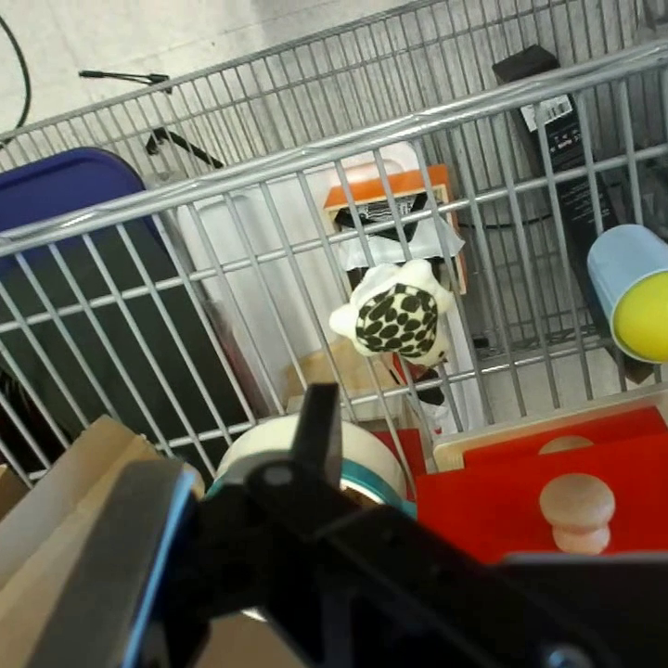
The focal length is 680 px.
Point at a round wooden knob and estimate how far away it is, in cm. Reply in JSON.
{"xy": [577, 502], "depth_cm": 22.2}
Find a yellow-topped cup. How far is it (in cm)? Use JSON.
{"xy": [660, 295], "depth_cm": 29.2}
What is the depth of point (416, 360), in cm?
36.8
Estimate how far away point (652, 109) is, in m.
0.882
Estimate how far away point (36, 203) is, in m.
0.738
